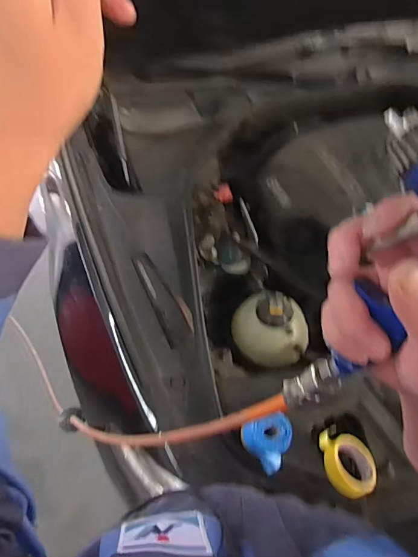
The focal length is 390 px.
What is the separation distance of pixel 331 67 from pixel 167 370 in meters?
1.108

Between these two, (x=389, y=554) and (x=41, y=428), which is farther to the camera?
(x=41, y=428)

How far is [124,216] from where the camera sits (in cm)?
96.5

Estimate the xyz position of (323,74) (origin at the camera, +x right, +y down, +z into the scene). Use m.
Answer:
(0.370, -0.661, 1.248)

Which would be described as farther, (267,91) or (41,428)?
(41,428)

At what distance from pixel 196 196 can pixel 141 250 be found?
0.769 feet

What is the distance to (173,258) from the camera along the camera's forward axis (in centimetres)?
86.5

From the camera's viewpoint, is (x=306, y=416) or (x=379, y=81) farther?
(x=379, y=81)

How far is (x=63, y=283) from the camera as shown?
1.009 m

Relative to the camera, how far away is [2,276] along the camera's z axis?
0.254 meters

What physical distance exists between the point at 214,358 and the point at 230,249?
25.3cm

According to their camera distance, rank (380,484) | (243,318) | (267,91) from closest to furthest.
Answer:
(380,484) → (243,318) → (267,91)

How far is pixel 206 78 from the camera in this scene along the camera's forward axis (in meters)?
1.136

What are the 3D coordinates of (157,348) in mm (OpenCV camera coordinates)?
(-105, 142, 785)

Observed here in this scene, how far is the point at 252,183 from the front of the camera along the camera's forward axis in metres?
1.121

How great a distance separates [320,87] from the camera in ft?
4.089

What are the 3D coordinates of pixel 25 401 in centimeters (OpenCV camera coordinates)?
(-68.9, 46.1, 144.8)

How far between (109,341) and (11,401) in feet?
2.760

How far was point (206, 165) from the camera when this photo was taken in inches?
41.34

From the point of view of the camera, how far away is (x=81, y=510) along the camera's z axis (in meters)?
1.259

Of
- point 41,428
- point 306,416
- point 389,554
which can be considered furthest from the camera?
point 41,428

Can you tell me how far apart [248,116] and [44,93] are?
106.4cm

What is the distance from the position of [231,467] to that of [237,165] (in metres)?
0.798
